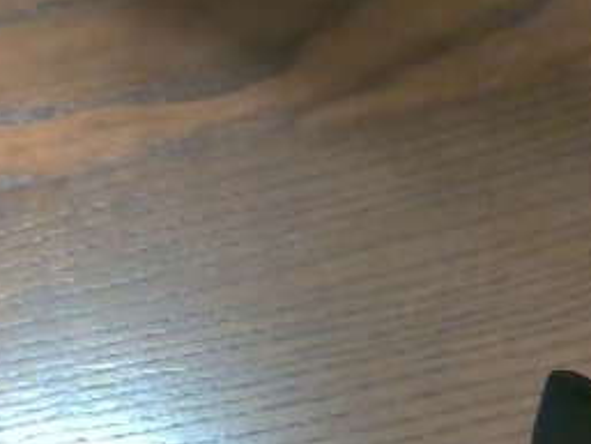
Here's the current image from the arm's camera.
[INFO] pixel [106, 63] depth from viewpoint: 20.5cm.
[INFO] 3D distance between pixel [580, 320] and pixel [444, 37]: 8.6cm.
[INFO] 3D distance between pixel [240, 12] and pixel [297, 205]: 5.7cm.
